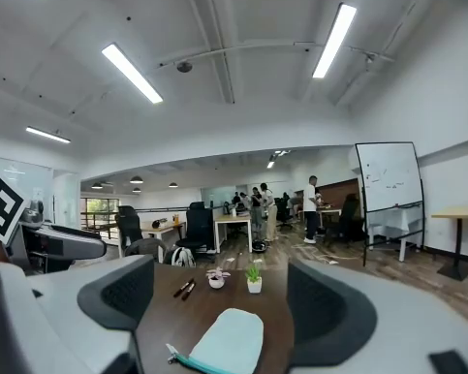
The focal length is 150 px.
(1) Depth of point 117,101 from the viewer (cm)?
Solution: 250.5 cm.
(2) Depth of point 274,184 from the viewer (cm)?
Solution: 566.4 cm.
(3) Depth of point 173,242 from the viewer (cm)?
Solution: 261.4 cm.
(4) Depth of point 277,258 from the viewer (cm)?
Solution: 251.4 cm.
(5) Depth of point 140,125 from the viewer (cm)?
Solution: 328.6 cm.
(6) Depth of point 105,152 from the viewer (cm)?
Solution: 339.1 cm.
